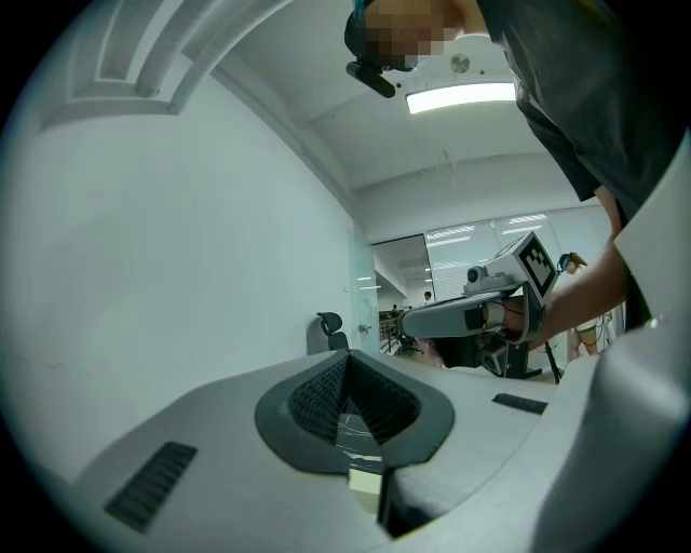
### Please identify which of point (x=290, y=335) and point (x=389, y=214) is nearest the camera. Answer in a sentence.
That would be point (x=290, y=335).

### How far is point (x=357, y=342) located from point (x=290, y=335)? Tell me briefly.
approx 1.04 m

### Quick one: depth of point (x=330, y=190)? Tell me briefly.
Roughly 1.86 m.

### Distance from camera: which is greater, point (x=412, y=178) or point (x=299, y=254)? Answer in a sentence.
The farther one is point (x=412, y=178).

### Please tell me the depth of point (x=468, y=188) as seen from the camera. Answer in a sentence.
Its depth is about 2.09 m.

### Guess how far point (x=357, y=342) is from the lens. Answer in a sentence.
The camera is 1.80 m from point (x=357, y=342).

